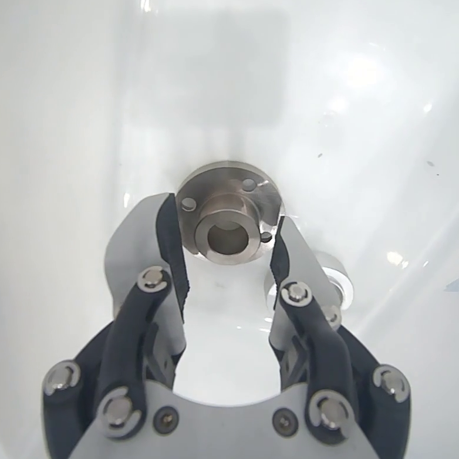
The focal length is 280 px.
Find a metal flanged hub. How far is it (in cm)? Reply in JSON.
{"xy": [226, 216], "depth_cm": 12.4}
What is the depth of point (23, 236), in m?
0.158
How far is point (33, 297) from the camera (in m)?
0.183
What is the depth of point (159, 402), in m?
0.061
